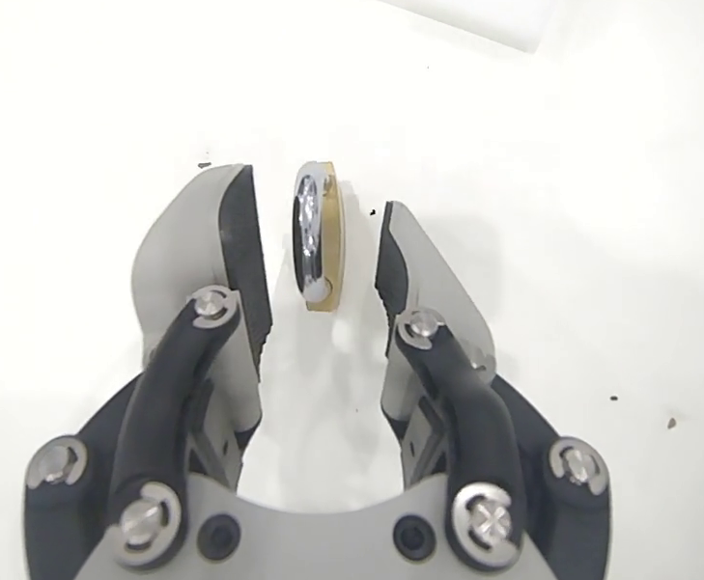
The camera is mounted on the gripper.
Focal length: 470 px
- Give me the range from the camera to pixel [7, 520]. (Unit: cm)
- Approximately 17.7 centimeters.
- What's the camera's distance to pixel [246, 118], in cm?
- Roughly 16.6 centimeters from the viewpoint.
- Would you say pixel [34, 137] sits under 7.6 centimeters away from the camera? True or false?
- False.
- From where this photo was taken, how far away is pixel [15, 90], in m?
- That's 0.168 meters.
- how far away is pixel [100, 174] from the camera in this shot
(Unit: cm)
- About 16.9 centimeters.
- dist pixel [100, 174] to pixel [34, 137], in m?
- It comes to 0.034 meters.
